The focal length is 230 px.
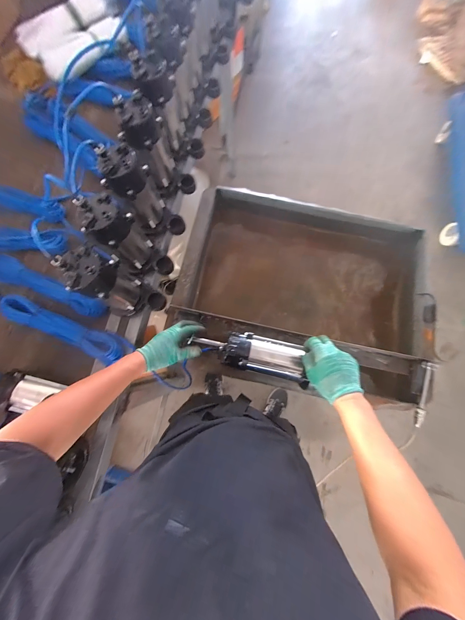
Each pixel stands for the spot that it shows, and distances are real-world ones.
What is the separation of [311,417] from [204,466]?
1.207m

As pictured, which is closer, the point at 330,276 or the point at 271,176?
the point at 330,276

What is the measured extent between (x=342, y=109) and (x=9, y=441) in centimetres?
232.4

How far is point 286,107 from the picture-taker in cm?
174.6

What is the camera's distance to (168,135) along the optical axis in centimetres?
66.7

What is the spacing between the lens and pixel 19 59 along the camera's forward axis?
31.53 inches

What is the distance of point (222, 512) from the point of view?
22.4 cm

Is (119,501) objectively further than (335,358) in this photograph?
No

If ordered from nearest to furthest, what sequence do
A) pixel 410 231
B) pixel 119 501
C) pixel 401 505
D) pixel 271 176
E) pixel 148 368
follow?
pixel 119 501 → pixel 401 505 → pixel 148 368 → pixel 410 231 → pixel 271 176

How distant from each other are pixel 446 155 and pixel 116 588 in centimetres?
237.6

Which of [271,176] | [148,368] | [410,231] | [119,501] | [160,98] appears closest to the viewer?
[119,501]

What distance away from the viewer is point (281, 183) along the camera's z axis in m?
1.548

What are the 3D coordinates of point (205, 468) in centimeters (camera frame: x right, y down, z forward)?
(-3.3, 18.9, 27.6)

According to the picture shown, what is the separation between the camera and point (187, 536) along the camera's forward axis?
195 millimetres

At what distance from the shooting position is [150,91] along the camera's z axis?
1.899 feet

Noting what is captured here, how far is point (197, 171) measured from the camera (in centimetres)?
151.3

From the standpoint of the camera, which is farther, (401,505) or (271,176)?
(271,176)

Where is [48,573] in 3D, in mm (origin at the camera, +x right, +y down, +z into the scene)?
(-138, 197, 173)

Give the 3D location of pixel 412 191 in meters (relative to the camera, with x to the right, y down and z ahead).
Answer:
(1.221, -0.804, 1.567)

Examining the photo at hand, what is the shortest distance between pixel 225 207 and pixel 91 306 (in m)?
0.515

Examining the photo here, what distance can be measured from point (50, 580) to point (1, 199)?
1.094m

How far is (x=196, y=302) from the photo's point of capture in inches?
31.97

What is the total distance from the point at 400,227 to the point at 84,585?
0.996m
